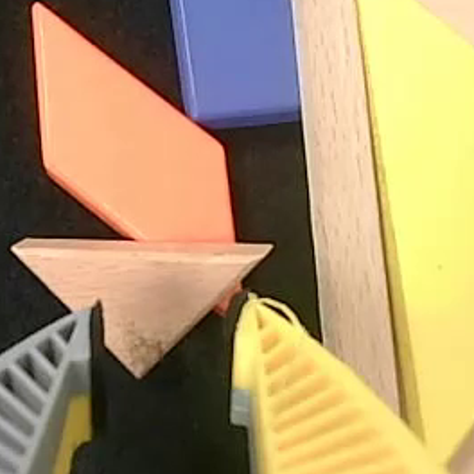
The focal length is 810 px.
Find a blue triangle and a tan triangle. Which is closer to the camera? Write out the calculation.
Blue triangle: pixel (228, 9), depth ≈ 16.6 cm
Tan triangle: pixel (153, 288), depth ≈ 14.6 cm
Comparison: 14.6 < 16.6
Answer: tan triangle
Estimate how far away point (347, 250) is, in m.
0.152
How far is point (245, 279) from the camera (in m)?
0.158
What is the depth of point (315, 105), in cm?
15.9
